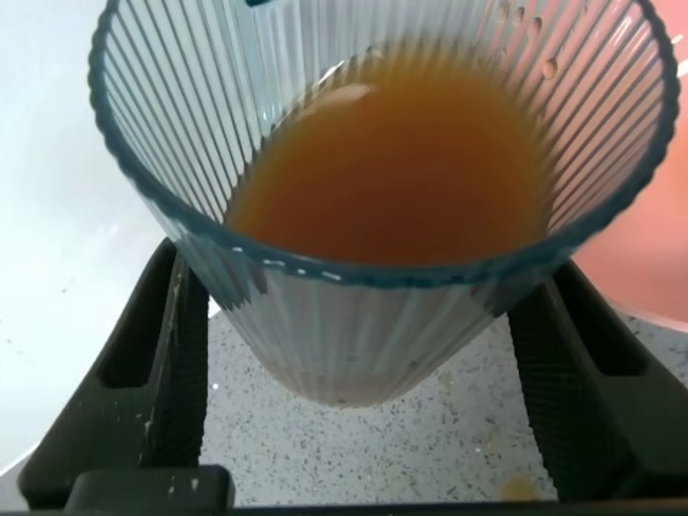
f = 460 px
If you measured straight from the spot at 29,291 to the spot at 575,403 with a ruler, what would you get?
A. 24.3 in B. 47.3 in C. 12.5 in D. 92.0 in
C. 12.5 in
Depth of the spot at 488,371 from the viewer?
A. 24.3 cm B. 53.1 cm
A. 24.3 cm
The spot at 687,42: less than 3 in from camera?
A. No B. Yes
A. No
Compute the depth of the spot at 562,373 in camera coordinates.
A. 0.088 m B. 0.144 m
A. 0.088 m
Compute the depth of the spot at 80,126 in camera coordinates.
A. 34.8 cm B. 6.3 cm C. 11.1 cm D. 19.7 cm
D. 19.7 cm
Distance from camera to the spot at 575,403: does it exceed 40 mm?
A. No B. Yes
B. Yes
